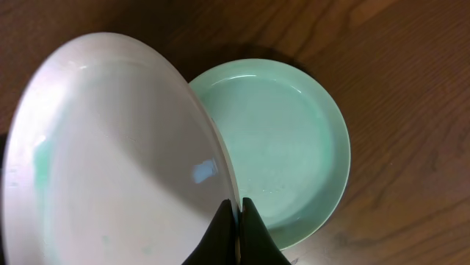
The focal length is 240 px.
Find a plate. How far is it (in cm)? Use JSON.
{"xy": [273, 110], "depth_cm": 24.4}
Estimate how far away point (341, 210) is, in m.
0.259
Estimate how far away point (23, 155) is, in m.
0.153
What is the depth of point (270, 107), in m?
0.244
